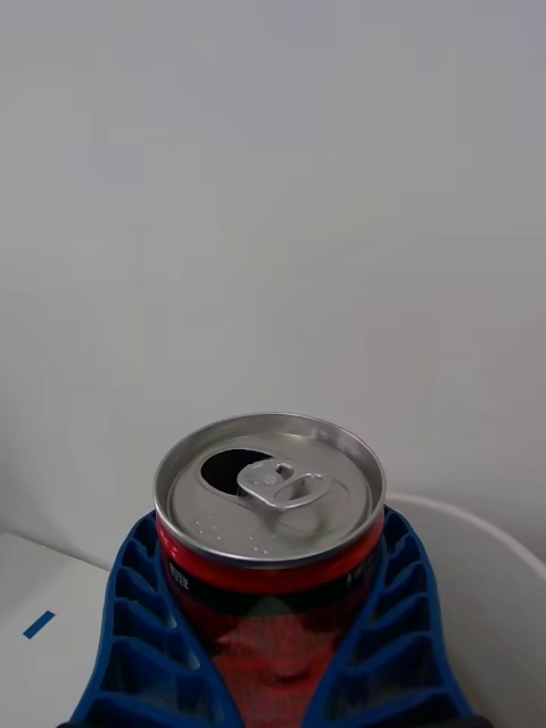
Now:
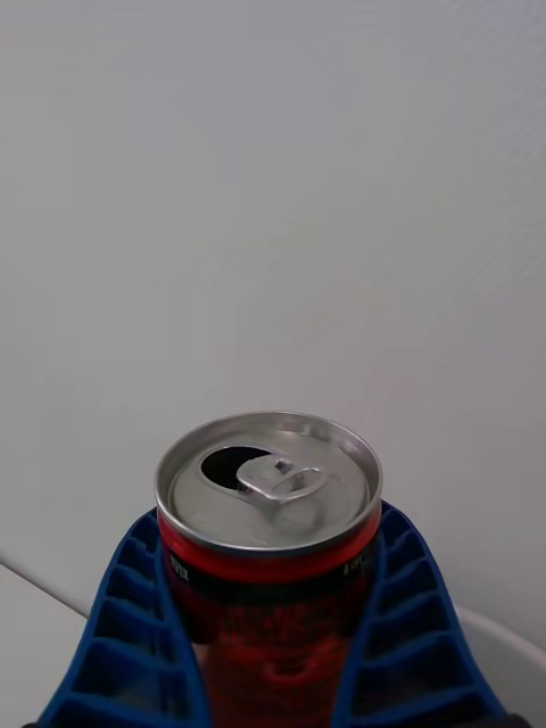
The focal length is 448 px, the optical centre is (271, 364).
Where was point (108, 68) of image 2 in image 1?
[147, 181]
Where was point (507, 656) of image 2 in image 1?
[443, 518]
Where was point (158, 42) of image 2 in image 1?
[179, 164]
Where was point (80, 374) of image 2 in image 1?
[140, 388]
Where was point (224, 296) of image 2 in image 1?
[239, 317]
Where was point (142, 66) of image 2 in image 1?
[170, 178]
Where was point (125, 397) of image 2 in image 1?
[176, 399]
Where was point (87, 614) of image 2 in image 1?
hidden
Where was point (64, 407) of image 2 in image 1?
[129, 416]
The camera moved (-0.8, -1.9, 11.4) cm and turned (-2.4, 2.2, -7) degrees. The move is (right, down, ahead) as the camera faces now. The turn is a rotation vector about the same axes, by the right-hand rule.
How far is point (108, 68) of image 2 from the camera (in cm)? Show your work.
In image 1: (147, 181)
Lens distortion: small
Without the rotation = (147, 181) rotated by (2.4, -2.2, 7) degrees = (151, 141)
Shift in y = 141 − 68 = 73 px
Pixels from centre = 141 − 364 = -223 px
Depth = (focal length × move down − pixels from centre × move ahead) ÷ shift = (448 × (-1.9) − (-223) × 11.4) ÷ 73 = (-851.2 − (-2542.2)) ÷ 73 = 1691 ÷ 73 = 23.2 cm
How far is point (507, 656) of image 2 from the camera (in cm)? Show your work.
In image 1: (443, 518)
Lens distortion: small
Without the rotation = (443, 518) rotated by (2.4, -2.2, 7) degrees = (403, 514)
Shift in y = 514 − 656 = -142 px
Pixels from centre = 514 − 364 = 150 px
Depth = (focal length × move down − pixels from centre × move ahead) ÷ shift = (448 × (-1.9) − 150 × 11.4) ÷ (-142) = (-851.2 − 1710) ÷ (-142) = -2561.2 ÷ (-142) = 18.0 cm
